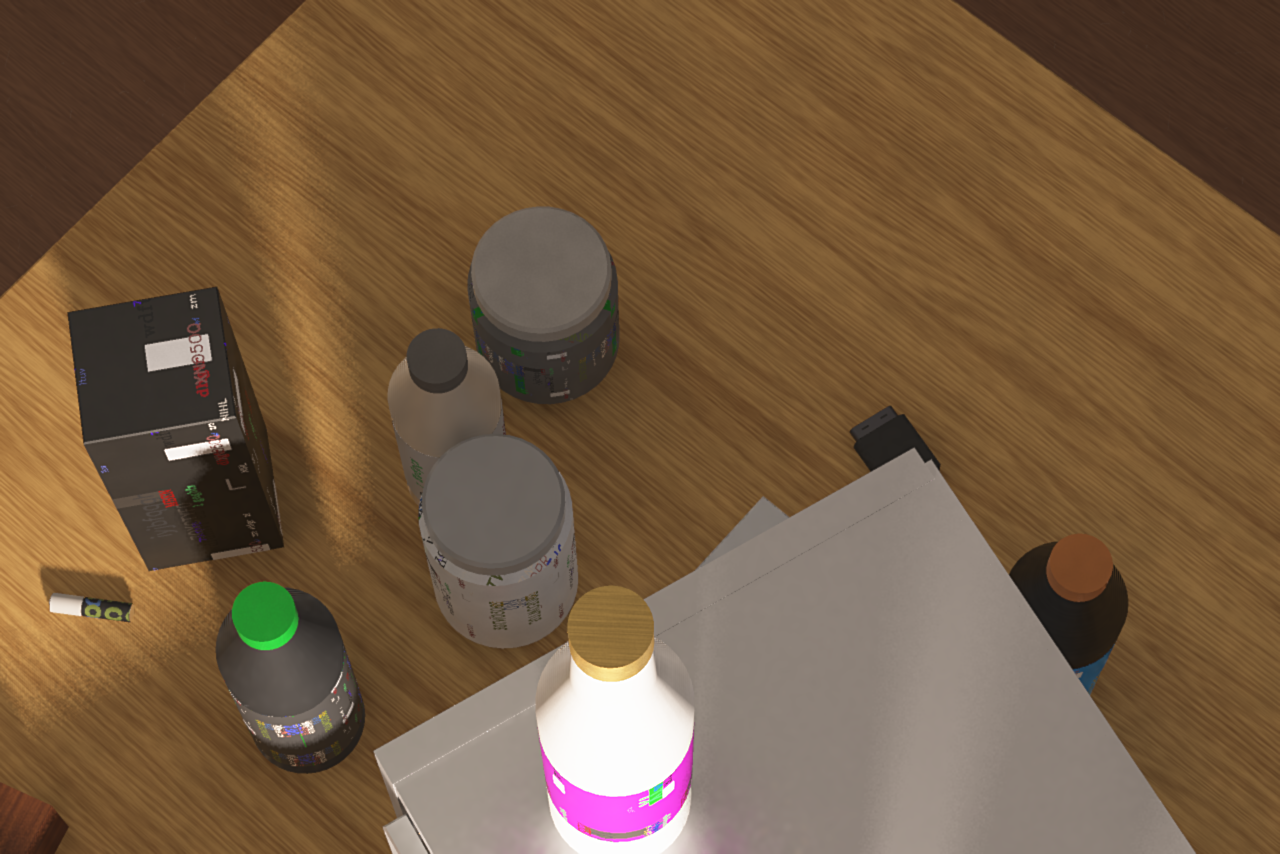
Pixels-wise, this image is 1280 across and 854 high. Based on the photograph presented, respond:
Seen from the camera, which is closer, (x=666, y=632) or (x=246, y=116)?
(x=666, y=632)

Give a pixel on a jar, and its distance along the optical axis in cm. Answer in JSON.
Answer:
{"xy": [499, 540], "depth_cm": 141.4}

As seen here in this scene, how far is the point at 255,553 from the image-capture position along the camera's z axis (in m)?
1.551

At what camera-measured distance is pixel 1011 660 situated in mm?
1218

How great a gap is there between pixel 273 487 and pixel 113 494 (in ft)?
0.427

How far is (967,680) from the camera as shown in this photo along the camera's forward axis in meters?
1.215

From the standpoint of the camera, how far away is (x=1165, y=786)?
1.499 metres

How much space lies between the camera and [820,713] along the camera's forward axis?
121.0 centimetres

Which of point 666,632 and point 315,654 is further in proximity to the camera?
point 315,654

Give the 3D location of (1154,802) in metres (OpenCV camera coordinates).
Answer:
(0.216, 0.158, 1.195)

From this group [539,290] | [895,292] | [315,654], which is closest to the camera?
[315,654]

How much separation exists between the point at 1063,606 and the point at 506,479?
283 mm

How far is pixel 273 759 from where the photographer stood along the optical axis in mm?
1493

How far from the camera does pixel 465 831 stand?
3.911ft

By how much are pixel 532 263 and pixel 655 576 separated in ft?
0.603

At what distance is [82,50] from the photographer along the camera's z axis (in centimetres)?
240.2

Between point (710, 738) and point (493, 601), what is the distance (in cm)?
26.8

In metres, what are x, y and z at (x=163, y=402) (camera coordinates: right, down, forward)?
(-0.231, -0.012, 1.379)
